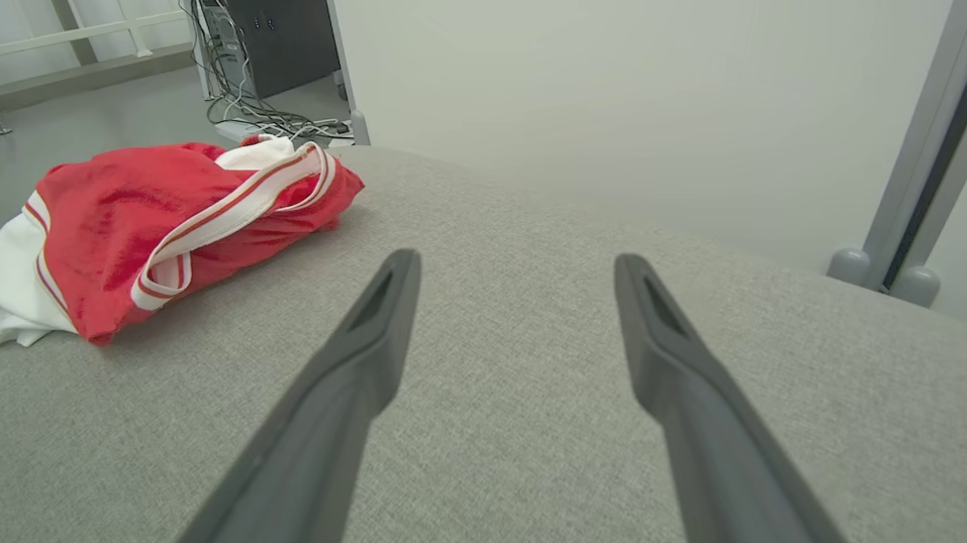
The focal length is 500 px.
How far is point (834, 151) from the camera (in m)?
0.55
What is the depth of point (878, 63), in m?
0.49
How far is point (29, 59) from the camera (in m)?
2.19
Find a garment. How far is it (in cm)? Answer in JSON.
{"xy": [153, 230], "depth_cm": 29.4}
